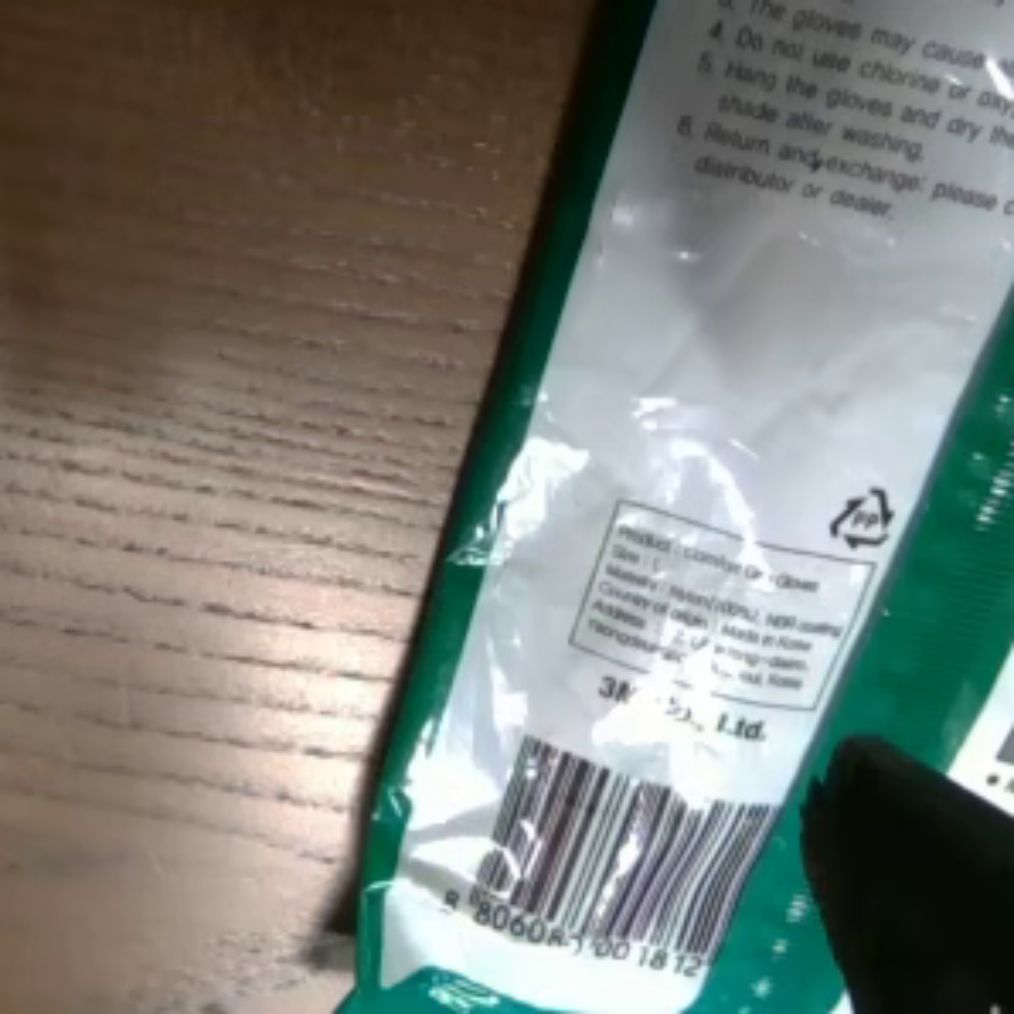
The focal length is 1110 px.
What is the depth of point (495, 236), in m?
0.137
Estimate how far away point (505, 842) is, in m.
0.153
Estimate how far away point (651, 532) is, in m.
0.138
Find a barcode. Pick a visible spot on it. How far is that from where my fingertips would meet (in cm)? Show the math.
Where the fingertips would meet: at (333, 794), depth ≈ 9.5 cm
Barcode: at (620, 862), depth ≈ 15.2 cm
Ahead = object depth − fingertip depth = 15.2 − 9.5 = 5.7 cm
Right of the fingertips ≈ 3.9 cm
Down from the fingertips ≈ 3.0 cm
Total distance = √(ahead² + right² + down²) = √(5.7² + 3.9² + 3.0²) = 7.5 cm
